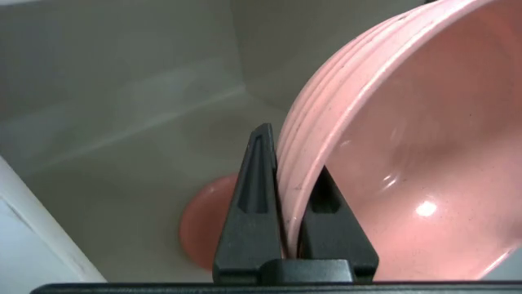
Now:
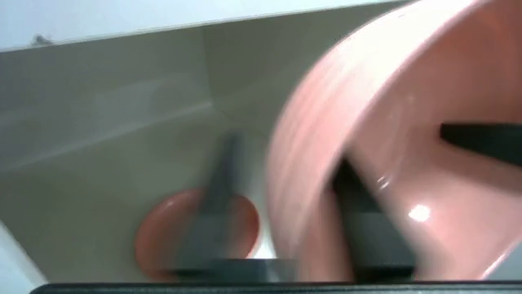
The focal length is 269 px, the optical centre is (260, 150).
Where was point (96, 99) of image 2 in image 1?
[131, 90]
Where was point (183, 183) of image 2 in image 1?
[222, 170]
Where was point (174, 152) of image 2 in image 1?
[210, 139]
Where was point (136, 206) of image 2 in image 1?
[177, 194]
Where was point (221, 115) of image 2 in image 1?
[254, 100]
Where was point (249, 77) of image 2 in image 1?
[282, 57]
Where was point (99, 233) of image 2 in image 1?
[145, 221]
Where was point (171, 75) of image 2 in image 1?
[202, 61]
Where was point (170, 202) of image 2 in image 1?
[211, 190]
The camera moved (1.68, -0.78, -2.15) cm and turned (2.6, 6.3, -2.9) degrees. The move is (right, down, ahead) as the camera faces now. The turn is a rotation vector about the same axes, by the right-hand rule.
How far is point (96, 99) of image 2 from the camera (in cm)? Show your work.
Match in image 1: (131, 90)
Lens distortion: small
Corrected for the turn = (131, 90) rotated by (-2.6, -6.3, 2.9) degrees = (97, 92)
Disparity in y = 92 − 99 = -7 px, too small to triangulate
Estimated depth ≈ 53.0 cm
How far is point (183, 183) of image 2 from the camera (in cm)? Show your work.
Match in image 1: (222, 170)
Lens distortion: small
Corrected for the turn = (222, 170) rotated by (-2.6, -6.3, 2.9) degrees = (190, 180)
Disparity in x = 190 − 183 = 7 px, too small to triangulate
Estimated depth ≈ 48.1 cm
